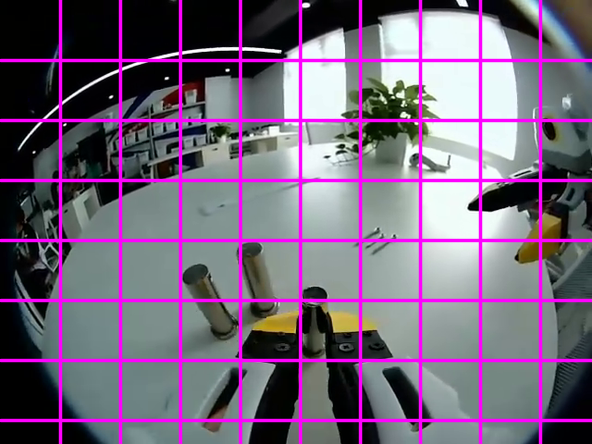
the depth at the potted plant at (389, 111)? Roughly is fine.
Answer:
Depth: 0.60 m.
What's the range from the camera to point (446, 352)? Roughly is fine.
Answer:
Estimated at 0.10 m.
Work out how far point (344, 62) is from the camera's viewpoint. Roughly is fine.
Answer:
2.14 m or so.
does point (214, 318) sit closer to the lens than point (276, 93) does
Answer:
Yes.
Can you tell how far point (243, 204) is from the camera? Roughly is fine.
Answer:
Roughly 0.37 m from the viewpoint.
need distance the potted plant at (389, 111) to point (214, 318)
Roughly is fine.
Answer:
Looks like 0.78 m.
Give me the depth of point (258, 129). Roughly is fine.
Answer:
Its depth is about 3.53 m.
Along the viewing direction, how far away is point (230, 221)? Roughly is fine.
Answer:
About 0.31 m from the camera.
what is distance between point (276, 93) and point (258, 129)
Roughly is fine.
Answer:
Roughly 1.27 m.
